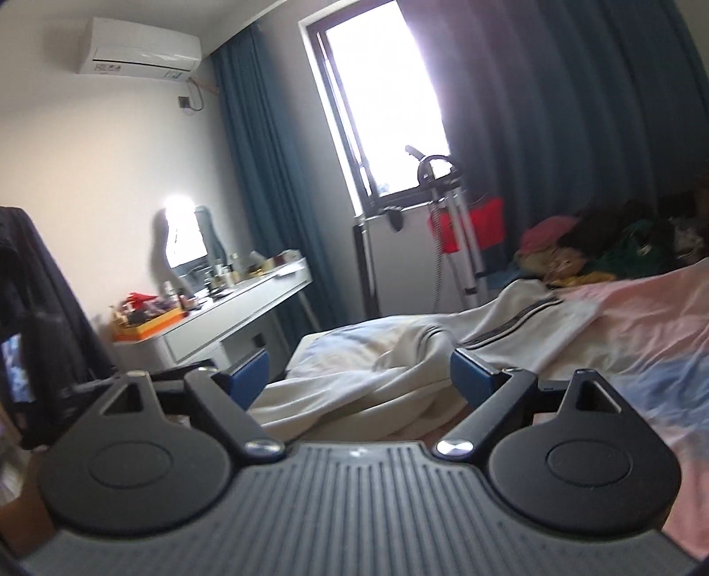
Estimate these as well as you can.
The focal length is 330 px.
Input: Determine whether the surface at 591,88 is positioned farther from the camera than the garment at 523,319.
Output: Yes
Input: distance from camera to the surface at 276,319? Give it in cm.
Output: 235.7 cm
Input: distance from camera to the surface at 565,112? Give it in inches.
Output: 51.3 in
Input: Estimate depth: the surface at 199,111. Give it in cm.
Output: 214.8 cm
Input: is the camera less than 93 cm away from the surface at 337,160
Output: No
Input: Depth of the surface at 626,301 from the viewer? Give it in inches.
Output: 20.3 in
